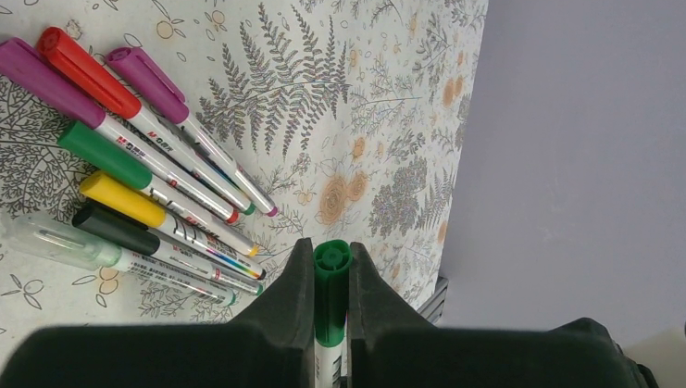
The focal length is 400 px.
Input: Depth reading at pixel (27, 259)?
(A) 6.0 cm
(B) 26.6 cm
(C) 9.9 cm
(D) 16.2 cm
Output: D
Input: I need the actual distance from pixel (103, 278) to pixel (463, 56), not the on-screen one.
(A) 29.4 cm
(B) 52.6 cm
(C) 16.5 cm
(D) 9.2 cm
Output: B
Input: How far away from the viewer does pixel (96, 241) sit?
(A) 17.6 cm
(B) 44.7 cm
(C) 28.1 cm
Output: A
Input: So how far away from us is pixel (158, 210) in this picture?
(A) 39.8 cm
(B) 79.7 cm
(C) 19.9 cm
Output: C
